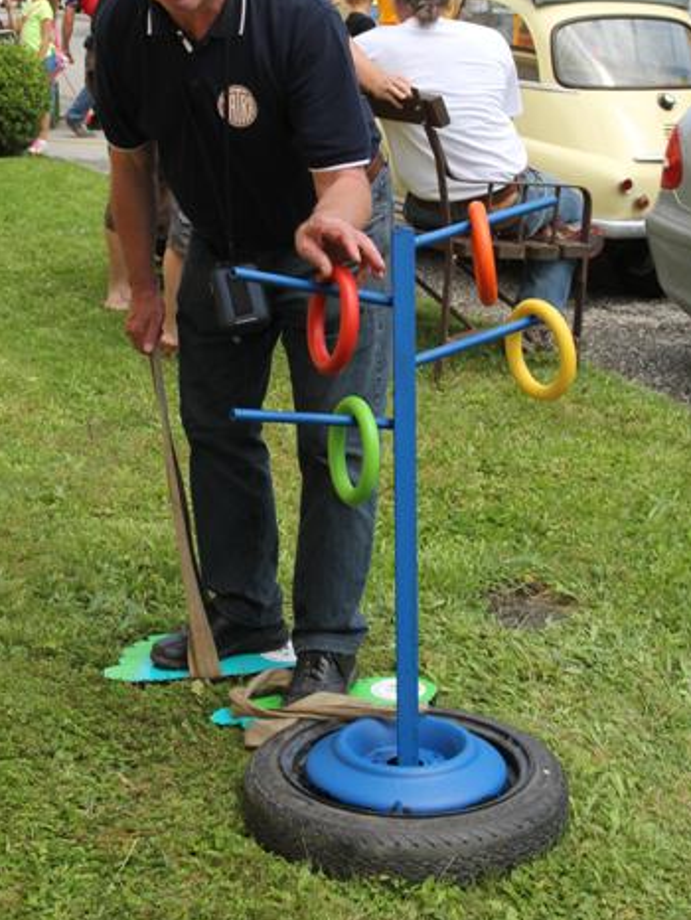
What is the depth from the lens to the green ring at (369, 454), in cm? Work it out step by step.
Edge pixels: (351, 396), (356, 507)
True span parallel to the image plane ≈ 18.9 cm
Span in the image = sqrt((356 - 351)^2 + (507 - 396)^2) = 111 px
Focal length ≈ 1700 px
Distance from the camera = focal length * true span / span in the image = 1700 * 18.9 / 111 = 289.5 cm
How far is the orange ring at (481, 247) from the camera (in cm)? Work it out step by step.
Edge pixels: (476, 200), (489, 306)
True span parallel to the image plane ≈ 18.6 cm
Span in the image = sqrt((489 - 476)^2 + (306 - 200)^2) = 107 px
Distance from the camera = focal length * true span / span in the image = 1700 * 18.6 / 107 = 295.5 cm
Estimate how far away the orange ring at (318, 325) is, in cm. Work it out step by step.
Edge pixels: (336, 267), (336, 373)
True span parallel to the image plane ≈ 18.0 cm
Span in the image = 373 - 267 = 106 px
Distance from the camera = focal length * true span / span in the image = 1700 * 18.0 / 106 = 288.7 cm
